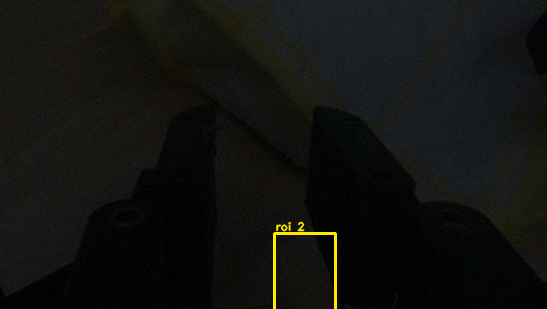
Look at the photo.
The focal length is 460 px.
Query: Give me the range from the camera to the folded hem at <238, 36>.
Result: Approx. 109 millimetres
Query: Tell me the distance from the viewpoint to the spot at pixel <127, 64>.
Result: Approx. 155 millimetres
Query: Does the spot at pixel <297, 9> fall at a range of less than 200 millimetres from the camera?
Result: Yes
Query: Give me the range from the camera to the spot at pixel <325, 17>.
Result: Approx. 127 millimetres
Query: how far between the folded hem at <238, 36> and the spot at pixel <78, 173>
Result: Approx. 66 millimetres
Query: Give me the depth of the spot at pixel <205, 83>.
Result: Approx. 137 millimetres
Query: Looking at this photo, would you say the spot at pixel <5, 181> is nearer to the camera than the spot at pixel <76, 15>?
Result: Yes
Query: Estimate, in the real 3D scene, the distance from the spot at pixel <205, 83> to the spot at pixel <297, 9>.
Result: Approx. 35 millimetres
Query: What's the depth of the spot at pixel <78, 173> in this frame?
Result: Approx. 134 millimetres
